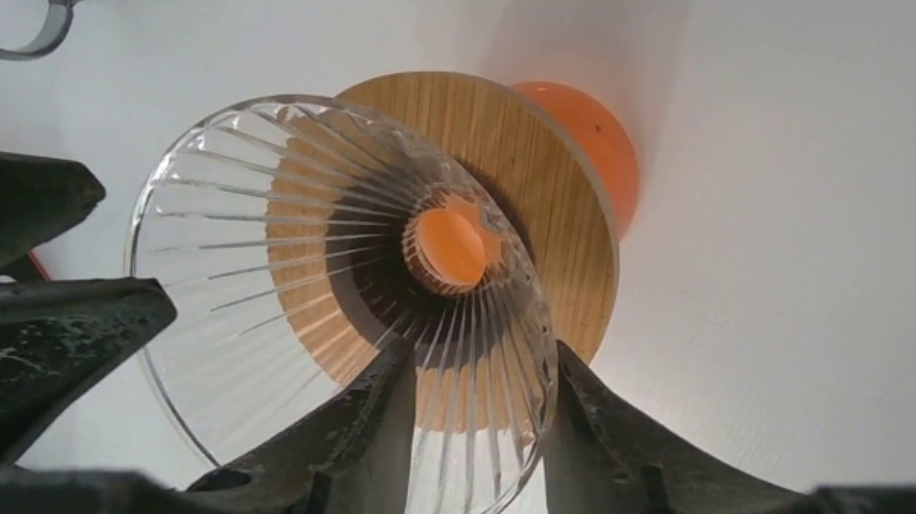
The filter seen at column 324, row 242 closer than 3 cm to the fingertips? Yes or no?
no
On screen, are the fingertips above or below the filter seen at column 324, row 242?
below
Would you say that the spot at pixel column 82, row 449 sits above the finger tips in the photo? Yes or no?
no
